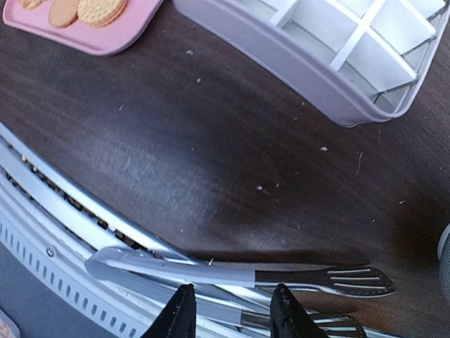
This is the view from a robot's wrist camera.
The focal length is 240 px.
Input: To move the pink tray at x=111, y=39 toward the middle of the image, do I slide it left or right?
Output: right
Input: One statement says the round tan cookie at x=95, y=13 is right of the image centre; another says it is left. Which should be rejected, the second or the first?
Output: the first
